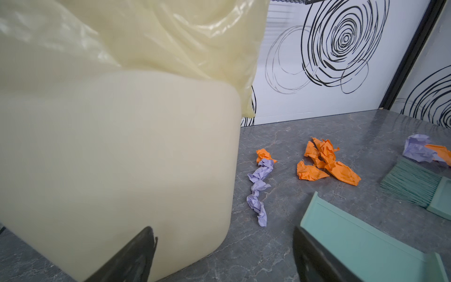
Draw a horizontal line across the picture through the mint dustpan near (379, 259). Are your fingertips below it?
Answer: No.
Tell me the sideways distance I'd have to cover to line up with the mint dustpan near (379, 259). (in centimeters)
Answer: About 20.2 cm right.
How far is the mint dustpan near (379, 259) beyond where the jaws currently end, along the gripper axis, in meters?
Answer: 0.055 m in the pointing direction.
